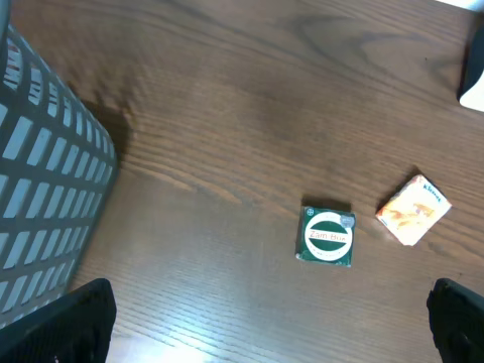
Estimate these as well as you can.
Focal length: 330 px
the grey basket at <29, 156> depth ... 20.6 centimeters.
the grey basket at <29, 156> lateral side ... Left.
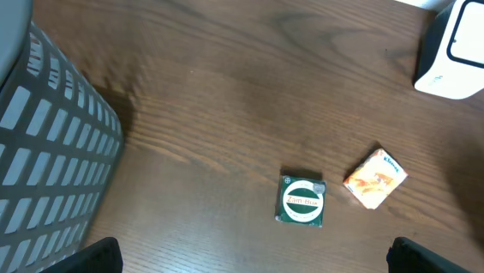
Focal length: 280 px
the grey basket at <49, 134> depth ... 20.6 centimeters.
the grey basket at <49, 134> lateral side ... Left.
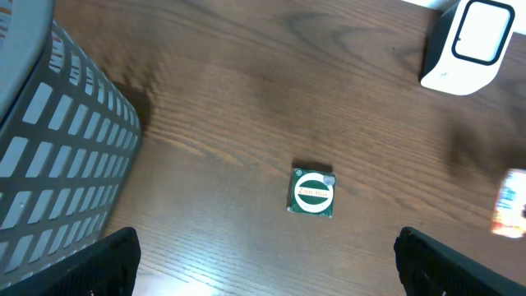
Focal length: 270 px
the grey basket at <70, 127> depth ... 20.6 centimeters.
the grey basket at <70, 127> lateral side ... Left.
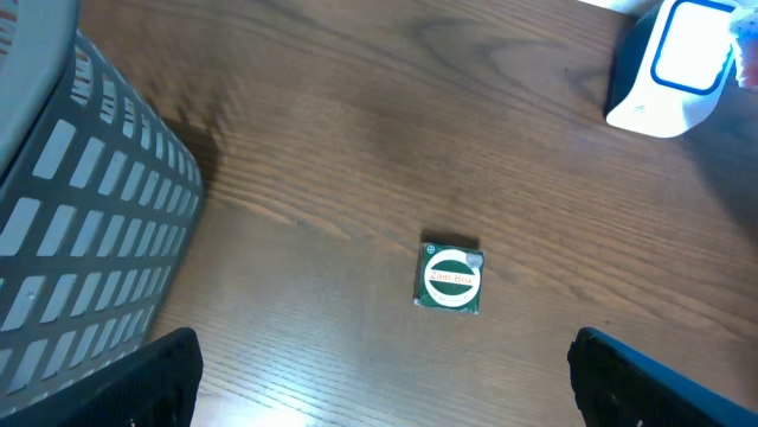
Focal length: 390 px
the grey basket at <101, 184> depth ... 20.7 centimeters.
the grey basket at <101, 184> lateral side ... Left.
